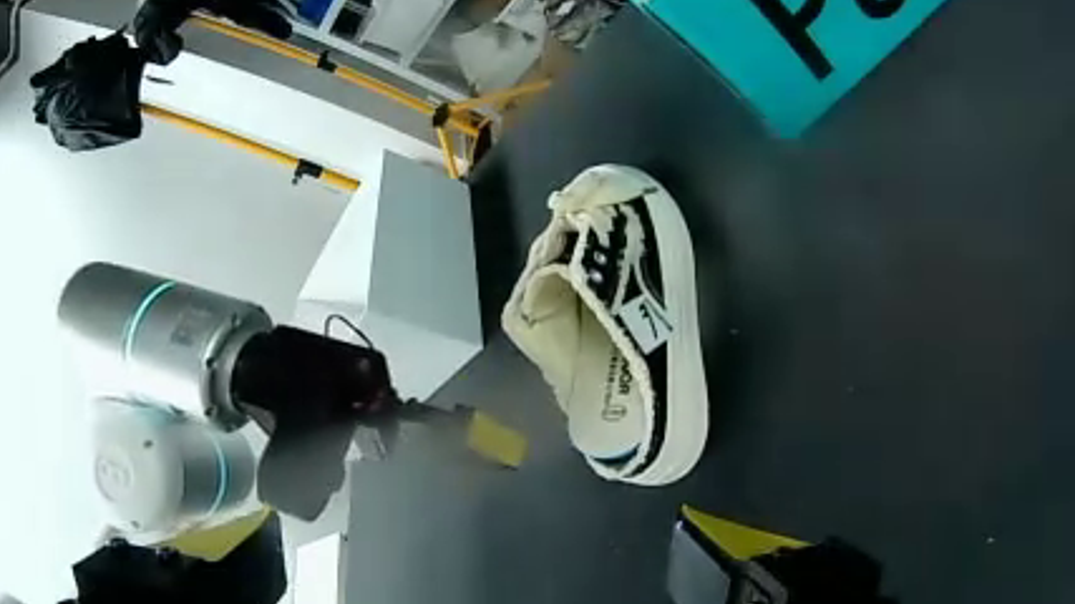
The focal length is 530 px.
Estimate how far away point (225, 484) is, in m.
0.41
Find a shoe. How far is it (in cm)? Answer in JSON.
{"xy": [615, 328], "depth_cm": 30.4}
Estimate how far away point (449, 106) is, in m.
2.30
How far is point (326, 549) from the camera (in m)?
1.24
